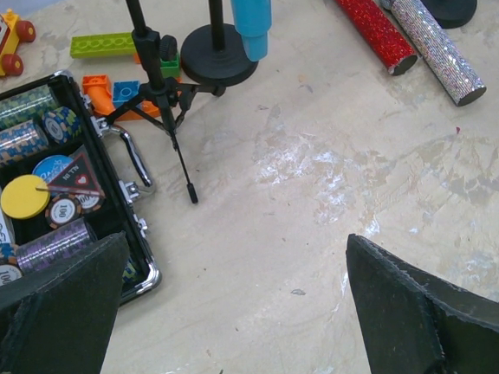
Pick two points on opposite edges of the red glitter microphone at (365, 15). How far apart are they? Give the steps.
Physical size ≈ 3.9 cm
Edge pixels: (355, 24), (377, 6)
Size in the image = sqrt((377 - 355)^2 + (24 - 6)^2) = 28 px
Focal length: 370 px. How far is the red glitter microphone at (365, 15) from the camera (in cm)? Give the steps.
Distance = focal length * physical size / size in the image = 370 * 3.9 / 28 = 51.5 cm
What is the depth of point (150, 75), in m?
0.356
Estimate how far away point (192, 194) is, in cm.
41.6
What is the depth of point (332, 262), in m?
0.399
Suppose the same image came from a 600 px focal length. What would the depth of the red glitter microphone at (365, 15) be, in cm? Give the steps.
Distance = focal length * physical size / size in the image = 600 * 3.9 / 28 = 83.6 cm
